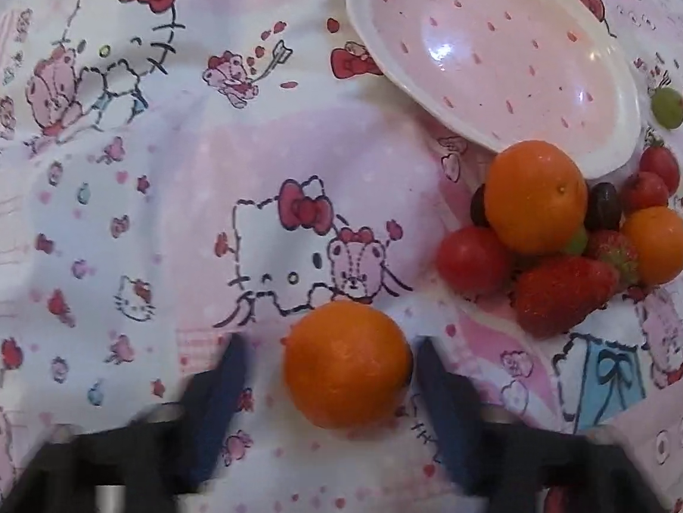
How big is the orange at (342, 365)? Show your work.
True size ≈ 4.0 cm
Endpoints: (283, 365), (411, 365)
Size in the image = 411 − 283 = 128 px
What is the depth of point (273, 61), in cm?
17.0
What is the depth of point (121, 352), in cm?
12.5
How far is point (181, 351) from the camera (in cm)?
12.8
